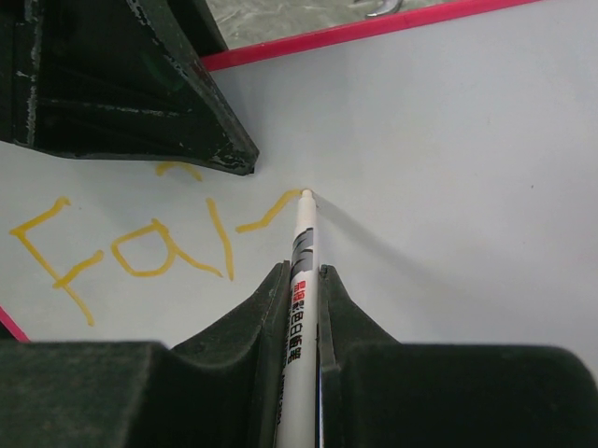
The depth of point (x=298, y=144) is 17 cm.
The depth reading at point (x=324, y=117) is 17 cm.
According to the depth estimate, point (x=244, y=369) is 6 cm from the camera.
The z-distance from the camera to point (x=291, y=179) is 18 cm.
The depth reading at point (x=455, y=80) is 16 cm.
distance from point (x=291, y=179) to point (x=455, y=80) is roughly 8 cm
